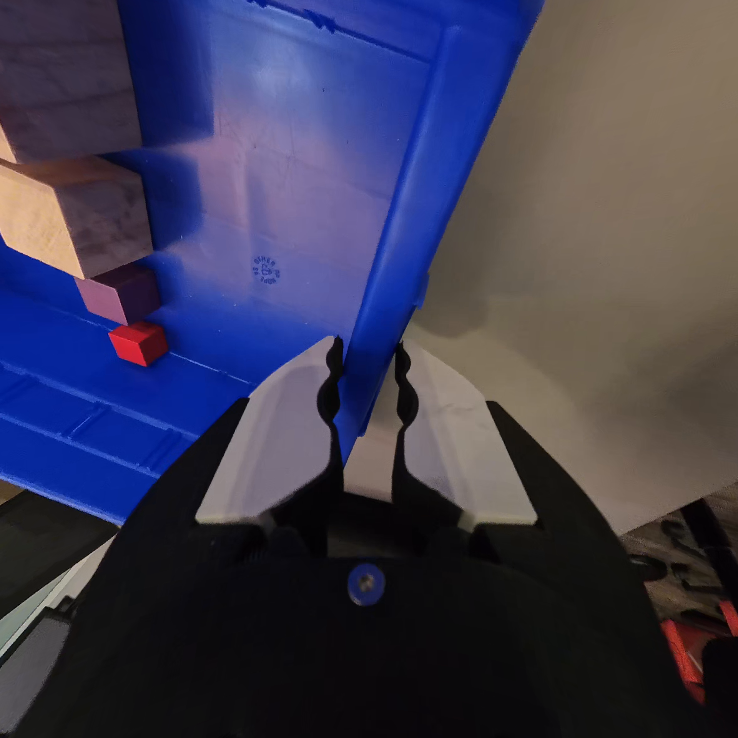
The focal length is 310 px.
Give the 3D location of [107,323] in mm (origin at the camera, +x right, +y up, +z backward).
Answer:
(-175, 31, -208)

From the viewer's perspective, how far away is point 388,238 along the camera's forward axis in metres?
0.089

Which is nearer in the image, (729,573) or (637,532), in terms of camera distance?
(729,573)

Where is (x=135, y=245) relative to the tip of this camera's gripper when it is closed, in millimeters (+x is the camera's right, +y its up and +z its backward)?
(-113, 49, -6)

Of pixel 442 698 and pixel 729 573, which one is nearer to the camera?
pixel 442 698

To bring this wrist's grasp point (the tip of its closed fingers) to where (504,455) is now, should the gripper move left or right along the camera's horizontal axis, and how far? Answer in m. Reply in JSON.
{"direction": "right", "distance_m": 0.033}

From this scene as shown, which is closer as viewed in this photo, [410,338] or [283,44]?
[283,44]

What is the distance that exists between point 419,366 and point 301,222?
0.269 feet

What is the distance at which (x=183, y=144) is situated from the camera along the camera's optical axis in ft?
0.407

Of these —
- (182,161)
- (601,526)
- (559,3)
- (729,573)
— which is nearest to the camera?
(601,526)

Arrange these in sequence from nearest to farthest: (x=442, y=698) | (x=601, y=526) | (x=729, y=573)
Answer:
(x=442, y=698), (x=601, y=526), (x=729, y=573)

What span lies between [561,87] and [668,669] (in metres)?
0.138

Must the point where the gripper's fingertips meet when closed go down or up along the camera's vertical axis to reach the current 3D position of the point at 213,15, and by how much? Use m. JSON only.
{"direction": "up", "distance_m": 0.100}

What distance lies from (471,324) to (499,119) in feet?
0.258

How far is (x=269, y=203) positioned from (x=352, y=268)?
0.143 feet

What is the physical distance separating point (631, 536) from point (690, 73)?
189.7 cm

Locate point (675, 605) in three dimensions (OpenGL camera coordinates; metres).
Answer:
(1.629, -1.256, -1.644)

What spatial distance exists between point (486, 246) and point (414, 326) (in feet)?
0.165

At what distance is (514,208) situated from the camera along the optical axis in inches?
4.59

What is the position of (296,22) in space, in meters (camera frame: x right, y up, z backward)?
(-0.022, 0.104, -0.093)

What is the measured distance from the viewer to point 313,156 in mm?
115

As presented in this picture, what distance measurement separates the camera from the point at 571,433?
7.04 inches

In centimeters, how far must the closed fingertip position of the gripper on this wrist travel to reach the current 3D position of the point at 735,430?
18.3

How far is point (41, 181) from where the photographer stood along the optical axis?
0.109 metres

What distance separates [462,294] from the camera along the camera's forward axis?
143 millimetres

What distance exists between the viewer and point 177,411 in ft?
0.617

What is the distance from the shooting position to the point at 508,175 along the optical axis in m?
0.111
